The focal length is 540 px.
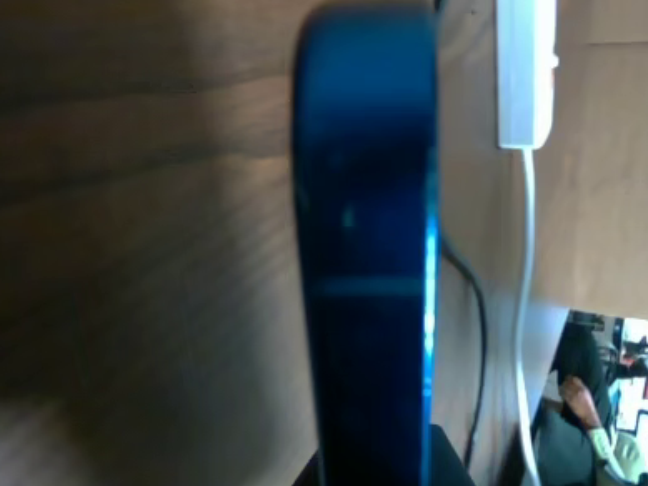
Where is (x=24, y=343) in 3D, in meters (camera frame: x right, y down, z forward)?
(-0.051, 0.018, 0.100)

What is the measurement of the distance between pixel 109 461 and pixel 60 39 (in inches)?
3.25

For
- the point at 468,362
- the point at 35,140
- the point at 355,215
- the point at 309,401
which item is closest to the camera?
the point at 355,215

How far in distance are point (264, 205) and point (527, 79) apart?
0.233 m

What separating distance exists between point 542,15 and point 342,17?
0.311m

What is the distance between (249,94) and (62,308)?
2.67 inches

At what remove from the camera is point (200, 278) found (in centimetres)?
13.4

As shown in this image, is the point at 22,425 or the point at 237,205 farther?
the point at 237,205

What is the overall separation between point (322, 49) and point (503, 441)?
49.7 cm

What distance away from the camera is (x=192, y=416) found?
0.137 m

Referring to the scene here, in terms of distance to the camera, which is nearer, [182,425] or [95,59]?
[95,59]

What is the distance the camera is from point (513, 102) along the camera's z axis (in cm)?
32.5

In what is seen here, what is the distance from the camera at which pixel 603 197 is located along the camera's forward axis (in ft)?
2.448

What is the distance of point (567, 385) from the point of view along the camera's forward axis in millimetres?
1888

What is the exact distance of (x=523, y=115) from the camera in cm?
32.6

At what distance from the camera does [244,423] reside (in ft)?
0.506

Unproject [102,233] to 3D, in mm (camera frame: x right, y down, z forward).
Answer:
(-42, -2, 111)

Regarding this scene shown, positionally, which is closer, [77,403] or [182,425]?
[77,403]

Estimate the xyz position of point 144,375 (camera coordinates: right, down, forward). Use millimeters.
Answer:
(-39, 29, 123)

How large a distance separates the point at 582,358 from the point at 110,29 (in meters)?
2.211

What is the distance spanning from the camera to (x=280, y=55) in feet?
0.496

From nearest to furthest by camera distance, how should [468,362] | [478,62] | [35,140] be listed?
1. [35,140]
2. [478,62]
3. [468,362]

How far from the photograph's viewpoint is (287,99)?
155 mm
